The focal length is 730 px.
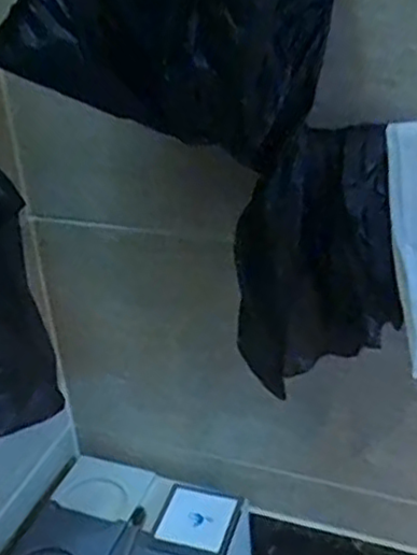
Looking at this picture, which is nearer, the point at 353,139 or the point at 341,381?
the point at 353,139

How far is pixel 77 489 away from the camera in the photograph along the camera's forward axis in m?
0.901

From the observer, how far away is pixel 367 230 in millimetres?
574

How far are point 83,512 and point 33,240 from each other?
1.091 feet

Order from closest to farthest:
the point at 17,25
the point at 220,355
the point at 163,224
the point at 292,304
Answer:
the point at 17,25
the point at 292,304
the point at 163,224
the point at 220,355

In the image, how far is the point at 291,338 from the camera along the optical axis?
62.1 cm

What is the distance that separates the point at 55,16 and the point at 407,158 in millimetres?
279

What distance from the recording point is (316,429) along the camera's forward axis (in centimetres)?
80.3

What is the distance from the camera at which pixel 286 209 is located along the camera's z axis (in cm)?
55.8

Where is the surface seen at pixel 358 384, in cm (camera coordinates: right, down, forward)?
(15.1, 10.8, 74.9)

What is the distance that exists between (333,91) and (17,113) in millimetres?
304

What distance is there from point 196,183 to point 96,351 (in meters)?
0.301

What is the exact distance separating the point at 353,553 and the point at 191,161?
20.38 inches

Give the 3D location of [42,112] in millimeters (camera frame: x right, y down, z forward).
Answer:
(-157, -156, 678)

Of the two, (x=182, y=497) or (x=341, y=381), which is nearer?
(x=341, y=381)

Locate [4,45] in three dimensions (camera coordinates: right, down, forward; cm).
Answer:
(-15.0, -17.0, 52.4)

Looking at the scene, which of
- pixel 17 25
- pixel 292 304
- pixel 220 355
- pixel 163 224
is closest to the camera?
pixel 17 25

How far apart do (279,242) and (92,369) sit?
37.7cm

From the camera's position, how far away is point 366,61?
22.07 inches

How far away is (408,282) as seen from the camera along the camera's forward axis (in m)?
0.594

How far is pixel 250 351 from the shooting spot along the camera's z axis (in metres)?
0.631

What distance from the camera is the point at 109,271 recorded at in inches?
30.71

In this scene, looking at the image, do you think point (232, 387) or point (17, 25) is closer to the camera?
point (17, 25)
